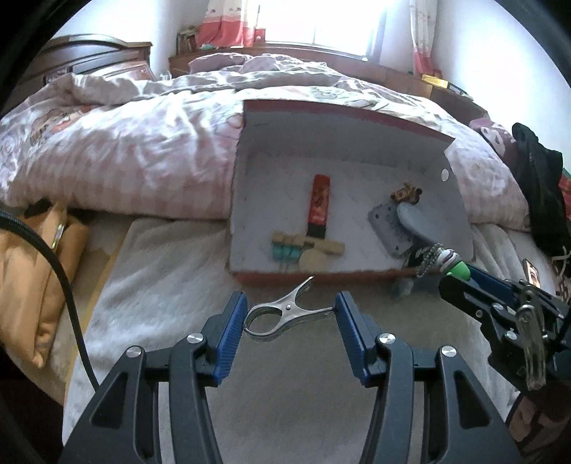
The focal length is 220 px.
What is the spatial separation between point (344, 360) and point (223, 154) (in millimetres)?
265

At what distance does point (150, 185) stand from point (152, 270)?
10.6 cm

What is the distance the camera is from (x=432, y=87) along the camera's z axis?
148.0 cm

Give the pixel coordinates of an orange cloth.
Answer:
[25, 271]

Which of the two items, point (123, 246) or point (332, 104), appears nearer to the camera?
point (332, 104)

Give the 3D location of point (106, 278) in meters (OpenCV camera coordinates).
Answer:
(-0.229, 0.049, 0.198)

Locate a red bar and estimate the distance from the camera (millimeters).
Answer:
(319, 205), 236 millimeters

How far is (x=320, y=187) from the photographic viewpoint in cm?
24.5

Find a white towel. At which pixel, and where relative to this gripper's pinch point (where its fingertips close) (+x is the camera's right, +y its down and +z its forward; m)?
[171, 264], offset (-0.132, -0.007, 0.087)

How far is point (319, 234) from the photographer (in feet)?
0.743

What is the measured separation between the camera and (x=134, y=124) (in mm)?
248

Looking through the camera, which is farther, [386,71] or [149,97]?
[386,71]

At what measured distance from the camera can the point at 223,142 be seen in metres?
0.258

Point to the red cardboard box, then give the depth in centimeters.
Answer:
(360, 118), 20.9 centimeters

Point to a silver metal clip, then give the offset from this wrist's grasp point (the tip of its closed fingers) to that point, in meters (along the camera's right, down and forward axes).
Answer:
(285, 313), offset (-0.002, 0.004, -0.021)

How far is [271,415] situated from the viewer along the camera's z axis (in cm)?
12.8

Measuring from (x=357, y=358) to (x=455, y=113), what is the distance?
255.6 centimetres

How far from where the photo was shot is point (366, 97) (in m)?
0.380

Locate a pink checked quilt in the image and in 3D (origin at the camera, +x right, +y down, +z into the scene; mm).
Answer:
[125, 157], at (-227, -113, 222)

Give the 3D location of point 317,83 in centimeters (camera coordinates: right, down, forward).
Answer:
(6.9, -38.7, 44.1)

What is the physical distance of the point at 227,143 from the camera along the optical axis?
0.853 ft

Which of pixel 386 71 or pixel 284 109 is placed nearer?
pixel 284 109

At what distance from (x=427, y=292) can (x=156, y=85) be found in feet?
2.399
